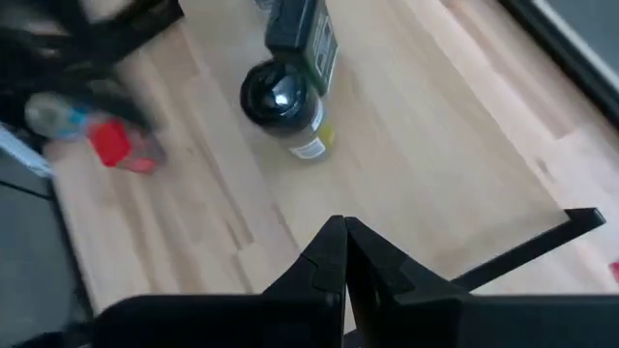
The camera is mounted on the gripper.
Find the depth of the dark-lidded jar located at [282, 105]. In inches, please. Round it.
approximately 7 in
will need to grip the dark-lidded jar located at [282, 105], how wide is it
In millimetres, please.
approximately 39 mm
